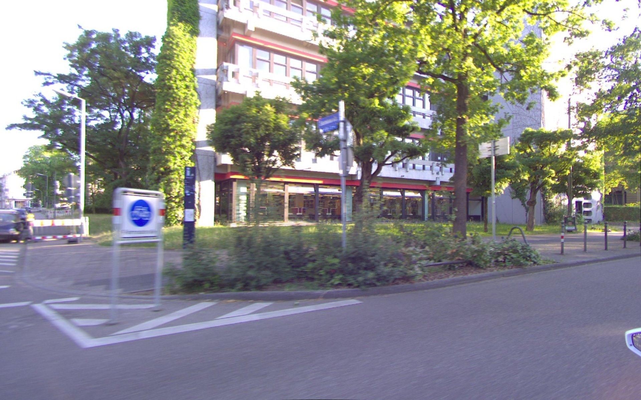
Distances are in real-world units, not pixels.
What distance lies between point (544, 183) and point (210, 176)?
25.3 m

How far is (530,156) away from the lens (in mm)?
20552

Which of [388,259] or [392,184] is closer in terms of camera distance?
[388,259]

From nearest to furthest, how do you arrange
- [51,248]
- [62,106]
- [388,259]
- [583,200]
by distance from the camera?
[388,259] → [51,248] → [62,106] → [583,200]

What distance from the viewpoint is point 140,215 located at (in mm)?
4703

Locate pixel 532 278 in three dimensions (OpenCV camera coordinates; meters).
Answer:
(4.49, 1.56, 7.04)

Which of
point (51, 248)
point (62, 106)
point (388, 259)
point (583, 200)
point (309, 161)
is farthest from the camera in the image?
point (583, 200)

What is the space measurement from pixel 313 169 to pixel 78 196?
13518mm

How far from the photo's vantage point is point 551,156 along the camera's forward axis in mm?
20259

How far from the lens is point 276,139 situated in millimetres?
11520

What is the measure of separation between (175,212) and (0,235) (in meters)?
7.43

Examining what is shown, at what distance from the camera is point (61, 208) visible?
41.9 meters

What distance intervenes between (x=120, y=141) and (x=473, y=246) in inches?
1360

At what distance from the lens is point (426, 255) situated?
8.38 m

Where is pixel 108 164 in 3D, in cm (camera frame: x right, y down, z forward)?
(-1873, -317, 2862)

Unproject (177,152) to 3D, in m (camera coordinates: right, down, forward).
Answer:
(-8.07, -2.66, 18.20)

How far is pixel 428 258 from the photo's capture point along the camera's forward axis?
319 inches

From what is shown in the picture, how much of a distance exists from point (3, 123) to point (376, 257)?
31.8 m

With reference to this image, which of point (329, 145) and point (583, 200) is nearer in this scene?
point (329, 145)

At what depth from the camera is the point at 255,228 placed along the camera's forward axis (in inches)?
232

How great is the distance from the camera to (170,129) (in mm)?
18166

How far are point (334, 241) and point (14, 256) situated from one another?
10634 mm

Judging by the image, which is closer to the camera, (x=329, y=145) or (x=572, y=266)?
(x=572, y=266)
